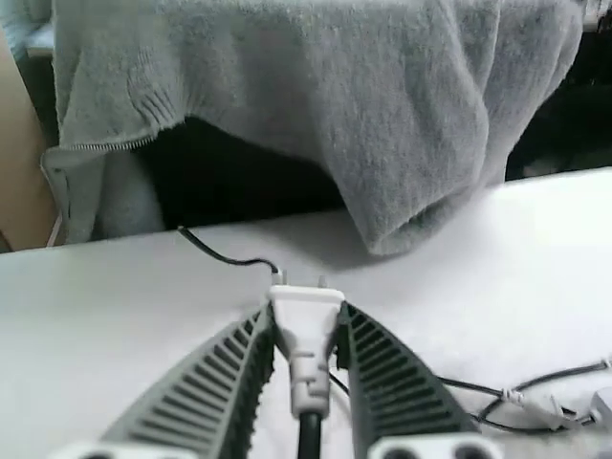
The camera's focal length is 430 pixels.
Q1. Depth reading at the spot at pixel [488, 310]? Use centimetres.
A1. 35.8 cm.

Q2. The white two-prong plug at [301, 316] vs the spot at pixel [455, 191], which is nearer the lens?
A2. The white two-prong plug at [301, 316].

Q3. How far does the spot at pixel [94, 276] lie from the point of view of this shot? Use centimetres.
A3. 38.7 cm.

